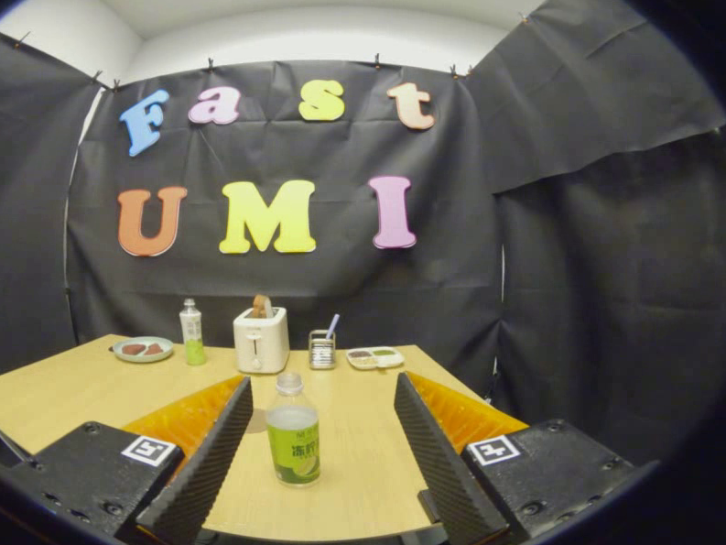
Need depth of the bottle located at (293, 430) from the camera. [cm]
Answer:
25.0 cm
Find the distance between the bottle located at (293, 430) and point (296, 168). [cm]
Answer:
98.6 cm
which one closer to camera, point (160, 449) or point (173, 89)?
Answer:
point (160, 449)
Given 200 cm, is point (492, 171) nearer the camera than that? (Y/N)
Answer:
Y
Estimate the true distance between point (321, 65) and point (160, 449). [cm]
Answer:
148.1 cm
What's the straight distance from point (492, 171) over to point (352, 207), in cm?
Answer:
60.5 cm
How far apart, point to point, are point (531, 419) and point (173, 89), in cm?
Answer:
222.0 cm
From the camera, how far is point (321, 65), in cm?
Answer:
100.4 cm
